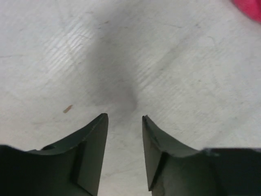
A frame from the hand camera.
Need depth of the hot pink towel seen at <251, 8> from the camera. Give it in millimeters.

136 millimeters

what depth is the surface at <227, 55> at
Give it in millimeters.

160 millimeters

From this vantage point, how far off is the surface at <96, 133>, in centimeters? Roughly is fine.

10 centimeters

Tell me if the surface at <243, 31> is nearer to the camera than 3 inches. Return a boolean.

False

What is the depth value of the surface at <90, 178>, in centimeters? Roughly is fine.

9 centimeters

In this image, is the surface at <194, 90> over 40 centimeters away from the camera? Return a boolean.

False

